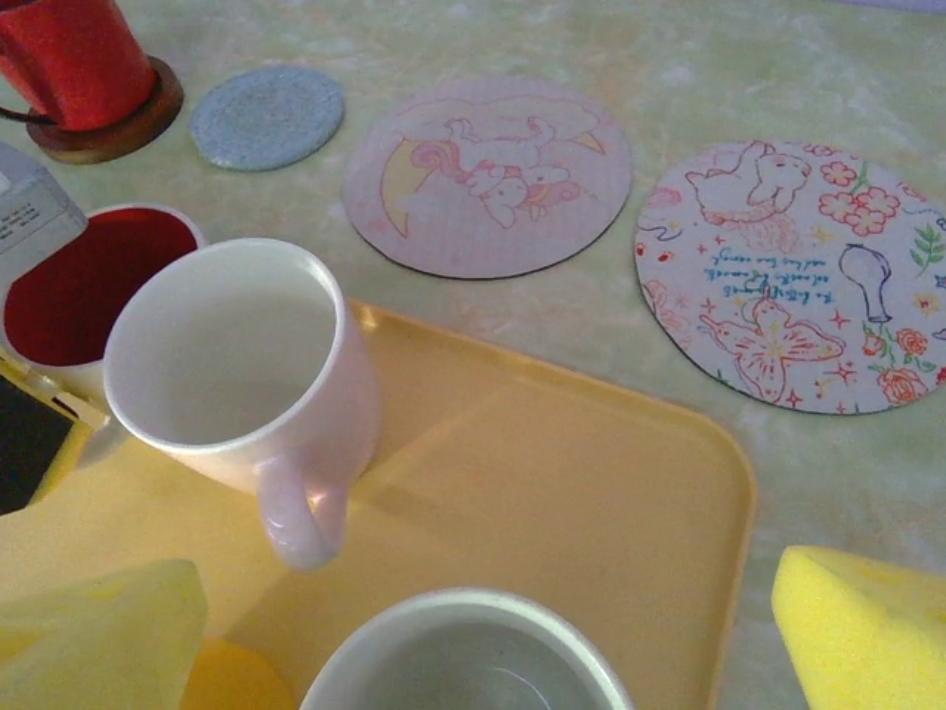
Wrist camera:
**Question:** If the image were flipped top-to-bottom, would the pale cup at (467, 650) lie to the right or left of the red-lined cup at (86, 280)?
**Answer:** Right

**Question:** In a horizontally flipped copy of this photo, is the pale cup at (467, 650) to the right or left of the red-lined cup at (86, 280)?
**Answer:** Left

**Question:** If this were one lens of a stereo pair, which would show the smaller disparity between left and right images: the red-lined cup at (86, 280) or the pale cup at (467, 650)?
**Answer:** The red-lined cup

